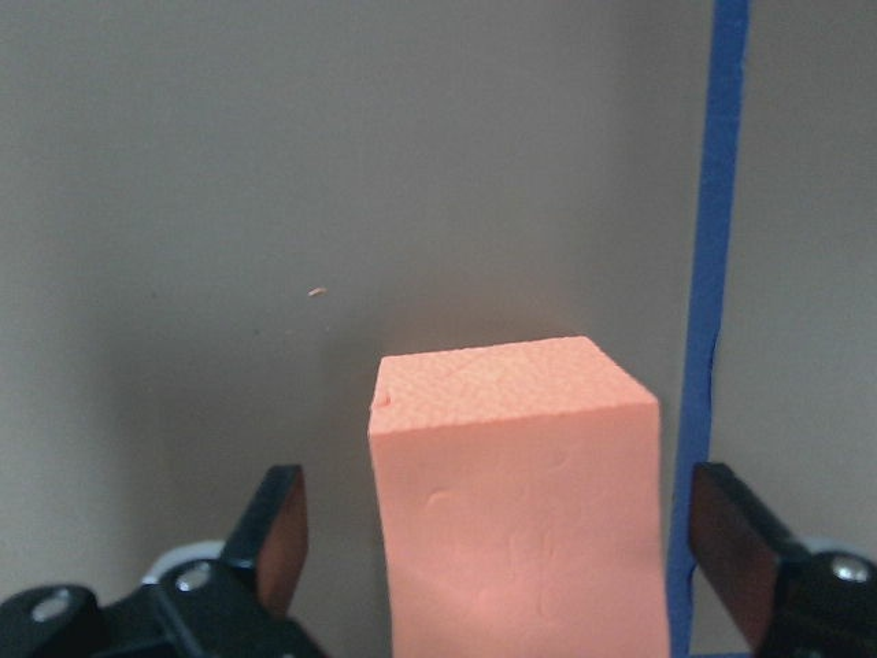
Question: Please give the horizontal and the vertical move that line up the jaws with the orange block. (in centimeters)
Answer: Right by 0.2 centimeters, up by 2.0 centimeters

